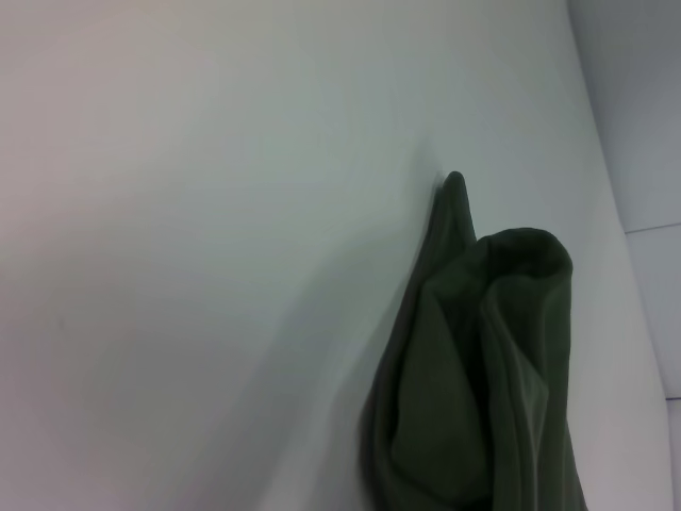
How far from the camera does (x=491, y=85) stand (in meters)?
0.440

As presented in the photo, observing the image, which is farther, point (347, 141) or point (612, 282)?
point (612, 282)

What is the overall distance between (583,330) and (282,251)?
0.456 m

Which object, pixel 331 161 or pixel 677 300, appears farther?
pixel 677 300

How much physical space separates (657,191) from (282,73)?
86.2 centimetres

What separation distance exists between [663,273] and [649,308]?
7.4cm

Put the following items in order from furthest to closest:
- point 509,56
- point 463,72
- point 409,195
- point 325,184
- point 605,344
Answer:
1. point 605,344
2. point 509,56
3. point 463,72
4. point 409,195
5. point 325,184

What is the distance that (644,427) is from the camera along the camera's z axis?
0.837 metres

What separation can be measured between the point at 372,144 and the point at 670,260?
2.891 feet

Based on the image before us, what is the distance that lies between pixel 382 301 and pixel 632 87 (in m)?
0.745

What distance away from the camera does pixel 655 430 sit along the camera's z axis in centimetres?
93.8

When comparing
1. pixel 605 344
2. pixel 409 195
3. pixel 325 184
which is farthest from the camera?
pixel 605 344

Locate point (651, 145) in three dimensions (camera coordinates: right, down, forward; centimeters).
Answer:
(43.4, -15.6, 89.2)

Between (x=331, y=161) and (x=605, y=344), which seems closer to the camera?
(x=331, y=161)

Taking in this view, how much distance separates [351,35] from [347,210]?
0.075m

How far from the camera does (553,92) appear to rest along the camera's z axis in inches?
25.61

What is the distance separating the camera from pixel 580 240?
646 mm

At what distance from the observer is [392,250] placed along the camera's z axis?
0.270m

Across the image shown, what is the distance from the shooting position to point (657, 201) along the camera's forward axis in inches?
37.07

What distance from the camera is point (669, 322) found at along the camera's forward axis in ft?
3.487

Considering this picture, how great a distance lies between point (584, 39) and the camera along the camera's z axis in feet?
2.746

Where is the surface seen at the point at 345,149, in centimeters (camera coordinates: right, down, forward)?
(0.5, -4.1, 24.4)

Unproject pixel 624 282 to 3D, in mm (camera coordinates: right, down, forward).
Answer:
(399, 32, 897)
